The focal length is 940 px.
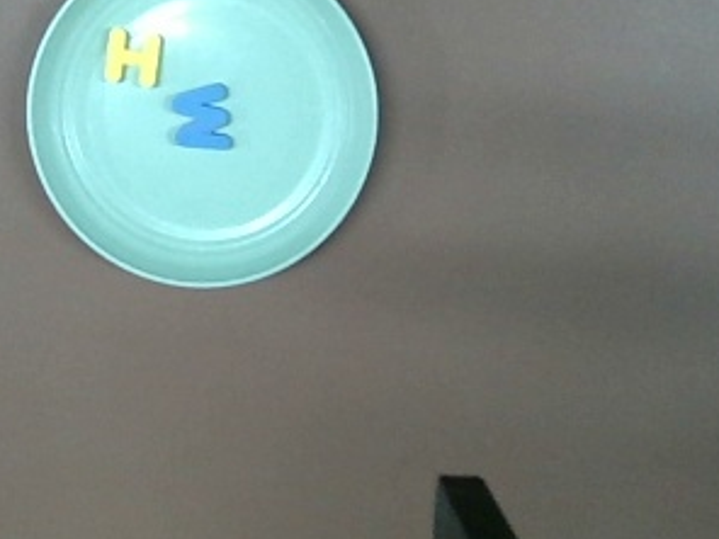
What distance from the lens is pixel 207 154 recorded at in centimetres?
54.8

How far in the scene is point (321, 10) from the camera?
0.52 meters

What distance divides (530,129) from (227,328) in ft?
0.71

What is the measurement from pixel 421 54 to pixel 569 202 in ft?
0.41

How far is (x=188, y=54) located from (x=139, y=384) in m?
0.21

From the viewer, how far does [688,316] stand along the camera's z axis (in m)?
0.61

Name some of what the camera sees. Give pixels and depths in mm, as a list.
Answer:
- mint-green plate (273,214): 558 mm

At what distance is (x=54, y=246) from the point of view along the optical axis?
1.837 ft

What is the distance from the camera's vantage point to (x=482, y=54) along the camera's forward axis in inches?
21.72

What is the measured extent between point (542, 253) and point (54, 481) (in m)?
0.34

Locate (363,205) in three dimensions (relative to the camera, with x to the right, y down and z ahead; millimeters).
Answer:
(1, -39, 569)

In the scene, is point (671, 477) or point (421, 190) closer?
point (421, 190)

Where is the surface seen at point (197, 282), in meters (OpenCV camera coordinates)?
(-0.095, 0.008, 0.549)

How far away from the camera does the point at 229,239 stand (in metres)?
0.56

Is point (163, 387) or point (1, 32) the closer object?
point (1, 32)

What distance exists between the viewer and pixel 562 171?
57.5cm

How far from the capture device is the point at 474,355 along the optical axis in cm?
60.2

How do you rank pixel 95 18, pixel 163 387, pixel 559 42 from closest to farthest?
1. pixel 95 18
2. pixel 559 42
3. pixel 163 387
